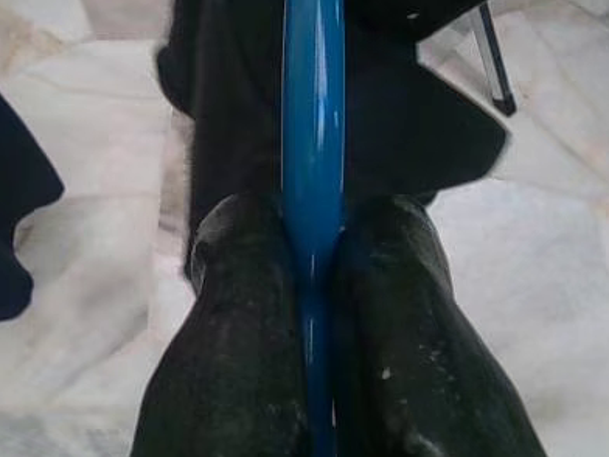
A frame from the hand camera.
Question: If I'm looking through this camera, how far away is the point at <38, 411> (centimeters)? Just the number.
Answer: 75.2

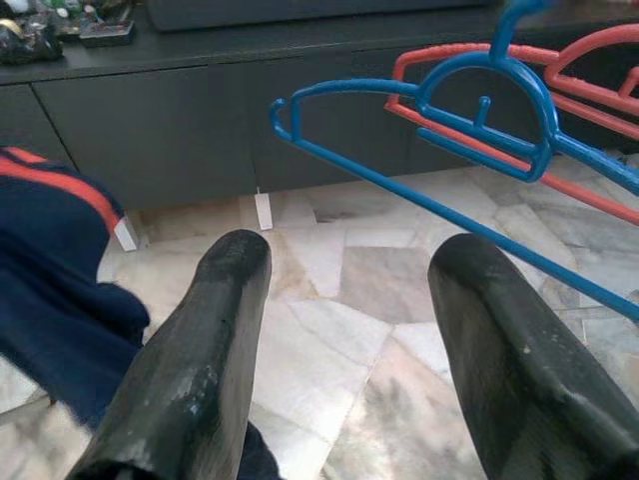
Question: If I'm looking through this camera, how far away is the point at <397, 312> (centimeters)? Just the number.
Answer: 94.5

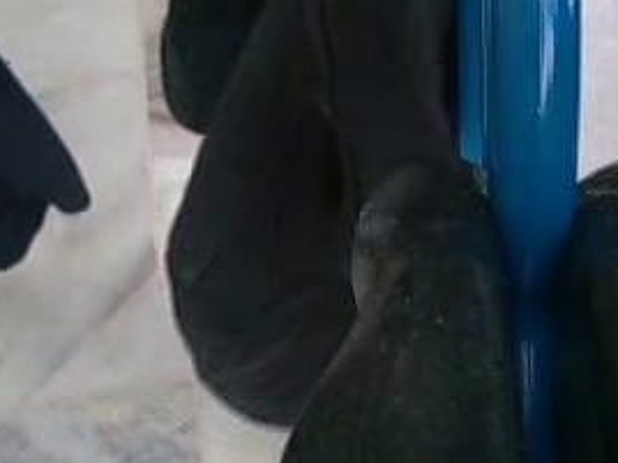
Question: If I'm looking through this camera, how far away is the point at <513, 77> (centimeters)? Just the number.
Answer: 8.4

